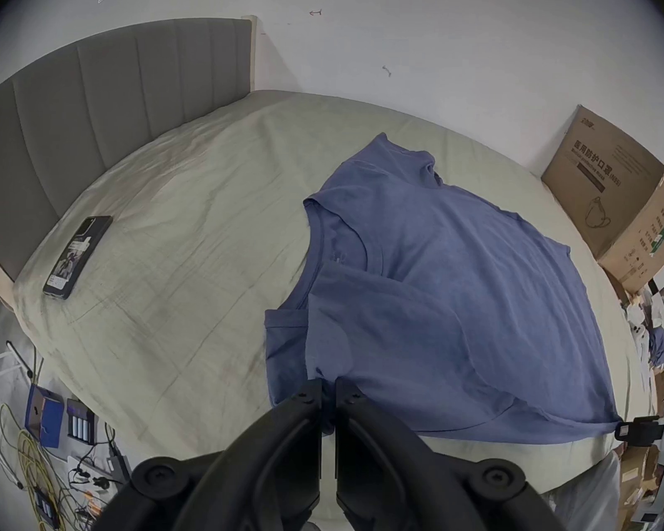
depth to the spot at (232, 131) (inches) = 19
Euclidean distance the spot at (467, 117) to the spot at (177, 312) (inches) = 48
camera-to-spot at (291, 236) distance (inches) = 11
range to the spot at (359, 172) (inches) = 16
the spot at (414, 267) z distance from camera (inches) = 11
